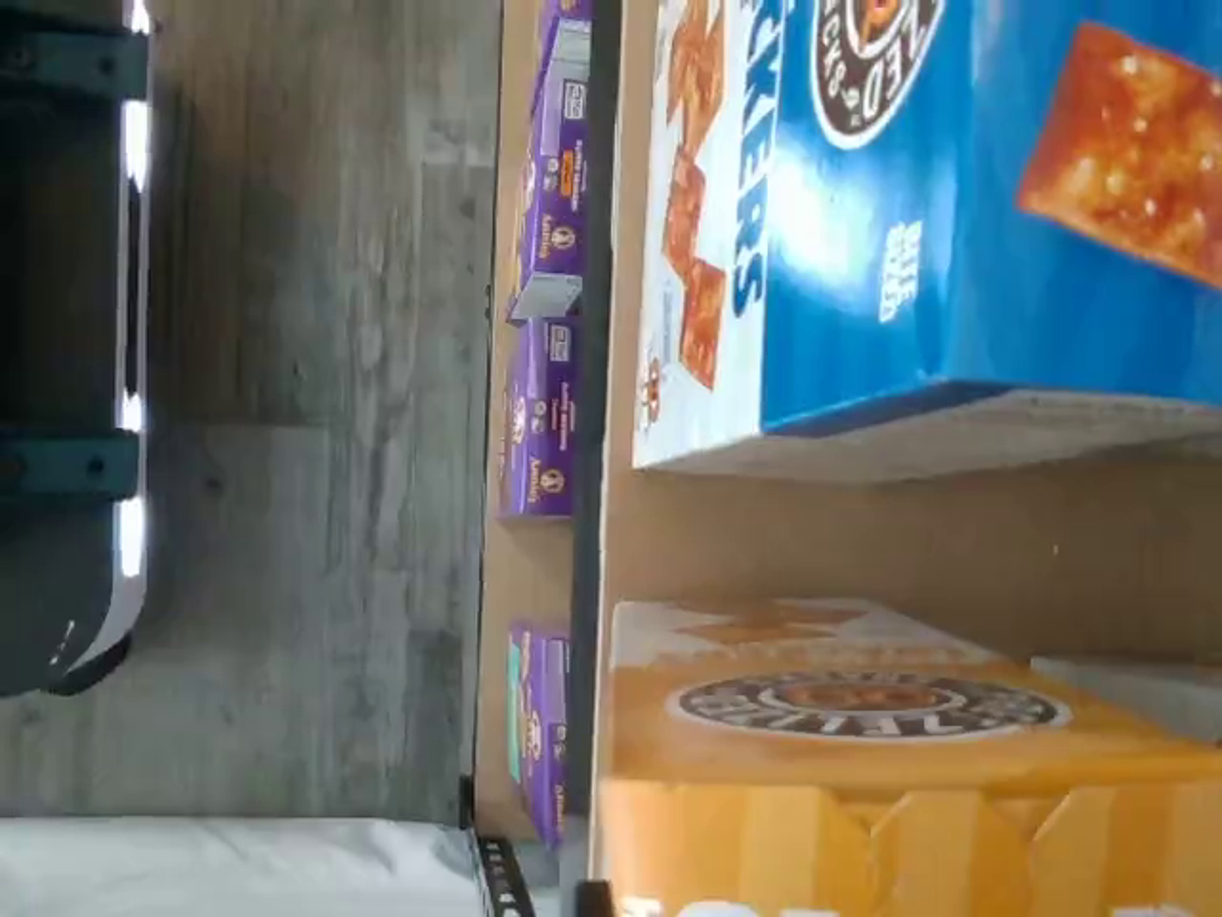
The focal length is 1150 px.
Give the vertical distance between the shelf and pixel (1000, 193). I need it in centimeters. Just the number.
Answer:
21.3
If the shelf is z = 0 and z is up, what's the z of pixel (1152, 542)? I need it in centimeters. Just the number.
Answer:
0.0
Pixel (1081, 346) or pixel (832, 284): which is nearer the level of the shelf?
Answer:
pixel (832, 284)
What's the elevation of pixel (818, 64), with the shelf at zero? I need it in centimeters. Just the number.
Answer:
15.3
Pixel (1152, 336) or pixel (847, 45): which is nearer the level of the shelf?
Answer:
pixel (847, 45)
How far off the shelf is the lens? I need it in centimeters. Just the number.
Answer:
33.9
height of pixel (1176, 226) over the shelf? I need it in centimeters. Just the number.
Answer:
21.7
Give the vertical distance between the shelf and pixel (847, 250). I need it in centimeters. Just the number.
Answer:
17.2
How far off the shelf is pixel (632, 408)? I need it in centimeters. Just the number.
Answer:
0.0
